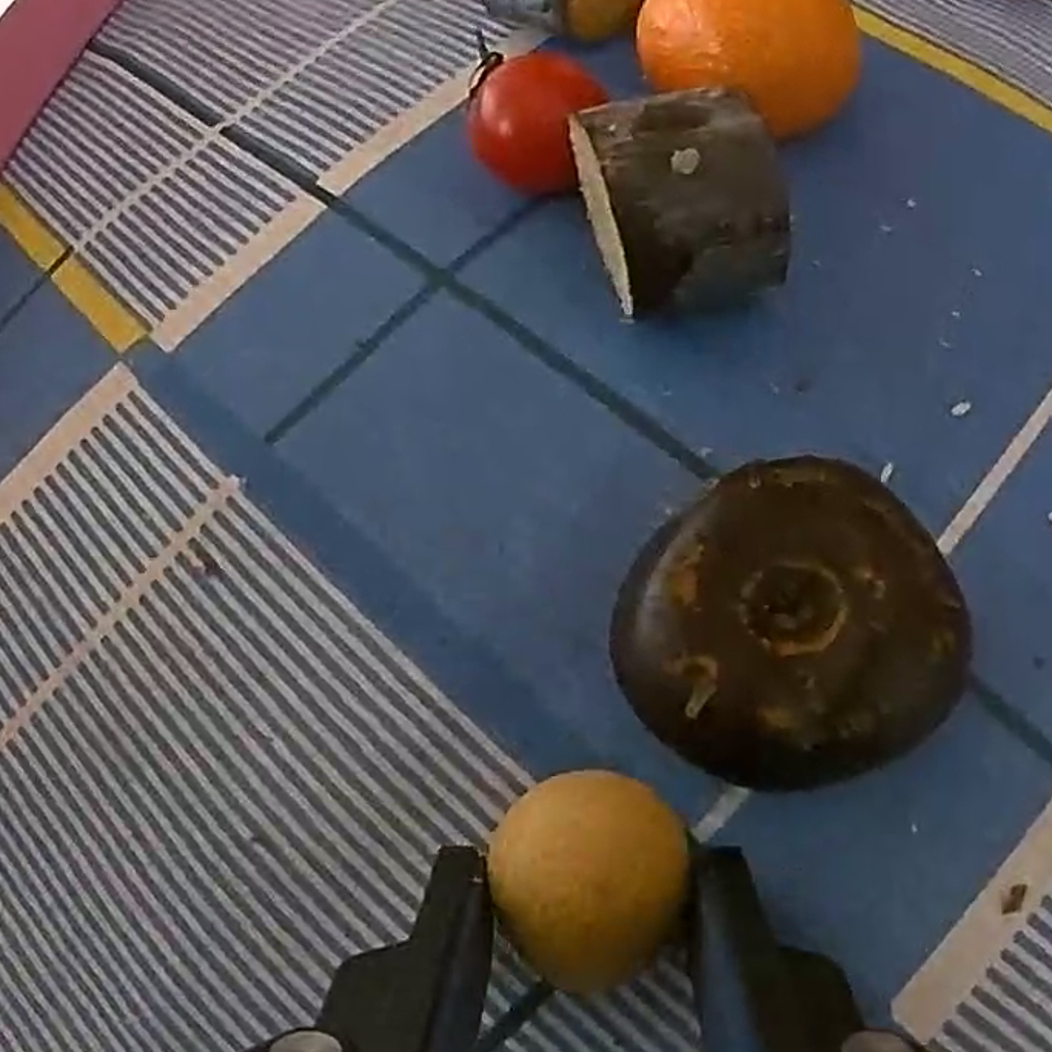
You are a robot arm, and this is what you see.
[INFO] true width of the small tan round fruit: 2.5 cm
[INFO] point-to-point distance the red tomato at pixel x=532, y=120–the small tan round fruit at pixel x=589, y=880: 12.0 cm
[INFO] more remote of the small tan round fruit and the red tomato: The red tomato
